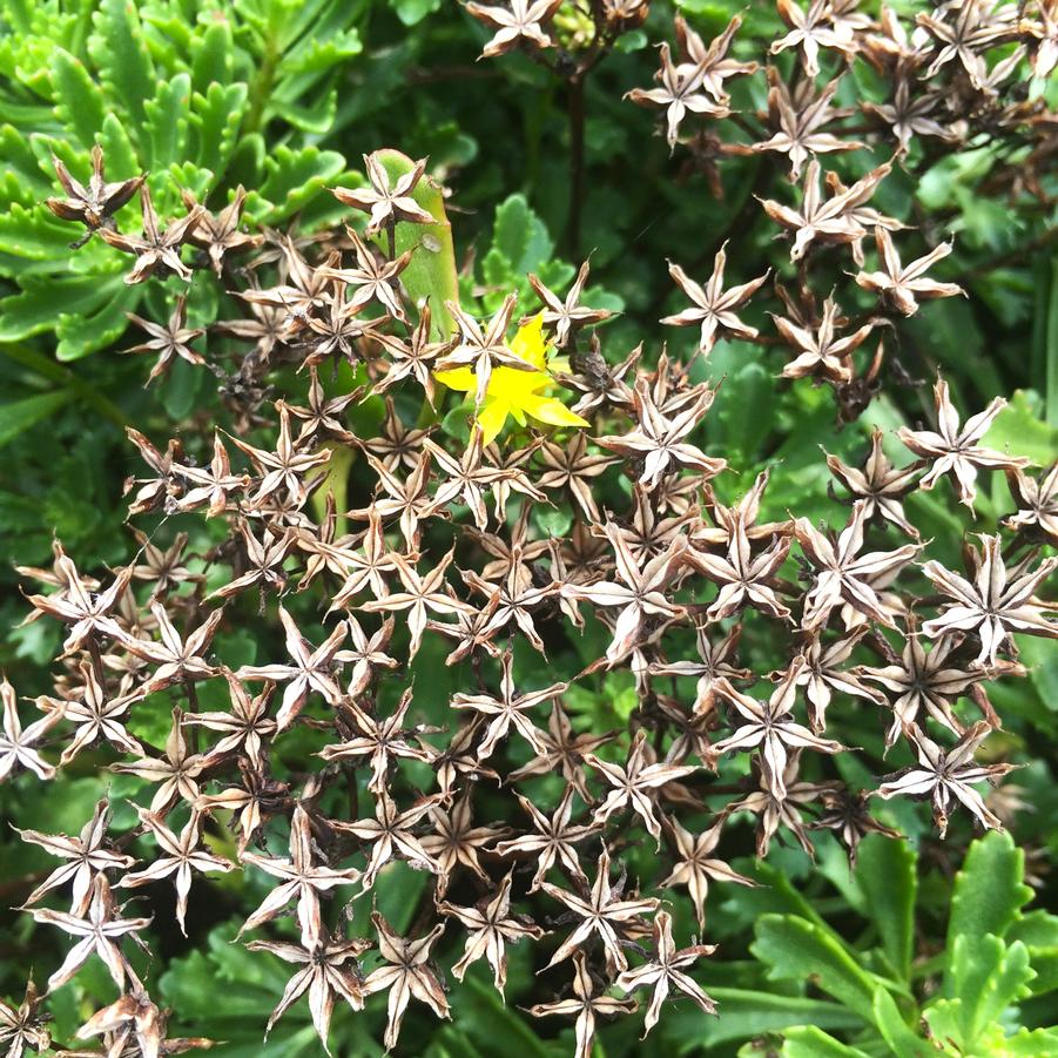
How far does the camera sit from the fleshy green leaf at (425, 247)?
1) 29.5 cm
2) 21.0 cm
2
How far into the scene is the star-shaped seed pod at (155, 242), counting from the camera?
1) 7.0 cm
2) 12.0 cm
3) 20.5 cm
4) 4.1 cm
3
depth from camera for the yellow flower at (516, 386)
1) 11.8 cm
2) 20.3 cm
2
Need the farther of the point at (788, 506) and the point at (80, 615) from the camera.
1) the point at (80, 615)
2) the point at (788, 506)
2
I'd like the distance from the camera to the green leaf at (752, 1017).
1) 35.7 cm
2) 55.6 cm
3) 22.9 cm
3
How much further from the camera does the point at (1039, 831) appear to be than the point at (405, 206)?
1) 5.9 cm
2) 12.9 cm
1
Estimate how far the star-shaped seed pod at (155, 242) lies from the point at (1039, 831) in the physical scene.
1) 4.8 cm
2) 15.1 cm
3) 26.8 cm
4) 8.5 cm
2
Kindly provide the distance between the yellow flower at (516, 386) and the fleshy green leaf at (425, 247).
2.1 cm.
